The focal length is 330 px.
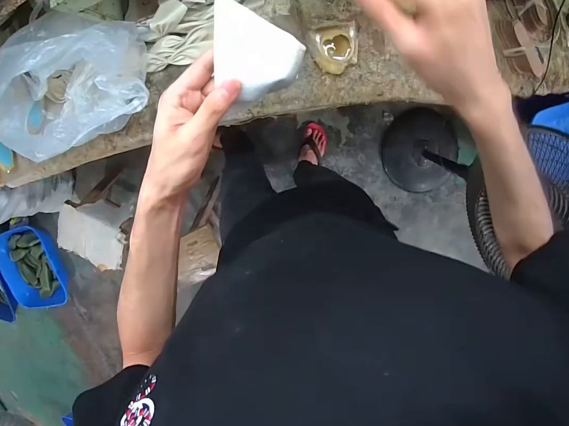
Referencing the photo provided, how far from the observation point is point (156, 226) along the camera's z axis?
12.10 inches

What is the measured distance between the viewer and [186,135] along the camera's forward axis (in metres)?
0.246

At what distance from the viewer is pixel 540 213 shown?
0.261 meters

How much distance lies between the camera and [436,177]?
1452 millimetres

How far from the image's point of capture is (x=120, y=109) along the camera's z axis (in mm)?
597

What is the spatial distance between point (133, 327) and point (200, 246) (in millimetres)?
745

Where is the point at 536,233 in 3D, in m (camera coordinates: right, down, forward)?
(0.272, 0.021, 0.273)

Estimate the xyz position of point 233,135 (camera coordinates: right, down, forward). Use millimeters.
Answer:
(-214, -327, 1328)

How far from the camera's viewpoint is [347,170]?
145.0cm

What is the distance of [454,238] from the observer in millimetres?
1572

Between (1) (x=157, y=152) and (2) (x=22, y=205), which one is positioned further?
(2) (x=22, y=205)

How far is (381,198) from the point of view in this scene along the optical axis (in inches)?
59.25

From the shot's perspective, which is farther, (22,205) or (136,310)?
(22,205)

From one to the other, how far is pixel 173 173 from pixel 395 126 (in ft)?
4.229

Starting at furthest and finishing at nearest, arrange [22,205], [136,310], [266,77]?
[22,205], [136,310], [266,77]

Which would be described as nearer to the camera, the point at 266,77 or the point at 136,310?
the point at 266,77

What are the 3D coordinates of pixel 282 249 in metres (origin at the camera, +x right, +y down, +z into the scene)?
(-0.002, 0.036, 0.327)

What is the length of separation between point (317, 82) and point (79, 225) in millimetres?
1021

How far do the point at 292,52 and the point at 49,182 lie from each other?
1.501 metres

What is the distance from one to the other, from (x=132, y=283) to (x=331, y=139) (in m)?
1.209

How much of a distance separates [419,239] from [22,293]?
97.23 inches

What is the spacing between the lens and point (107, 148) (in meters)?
0.727

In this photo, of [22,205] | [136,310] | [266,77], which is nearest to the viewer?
[266,77]
